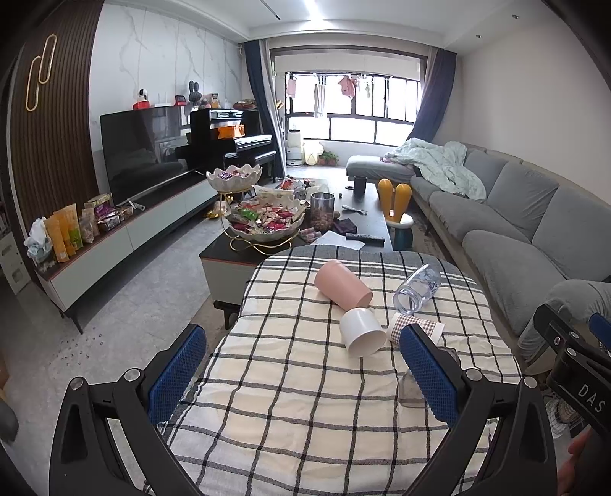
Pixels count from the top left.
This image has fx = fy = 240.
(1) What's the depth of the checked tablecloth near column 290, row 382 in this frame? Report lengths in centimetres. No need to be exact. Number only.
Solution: 32
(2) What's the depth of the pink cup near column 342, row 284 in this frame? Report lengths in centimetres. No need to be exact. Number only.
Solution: 44
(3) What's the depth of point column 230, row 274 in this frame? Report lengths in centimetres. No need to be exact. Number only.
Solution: 80
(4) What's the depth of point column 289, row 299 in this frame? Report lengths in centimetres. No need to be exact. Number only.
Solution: 48
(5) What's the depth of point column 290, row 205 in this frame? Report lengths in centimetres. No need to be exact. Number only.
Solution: 90
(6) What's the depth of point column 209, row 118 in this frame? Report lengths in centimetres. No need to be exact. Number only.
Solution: 196
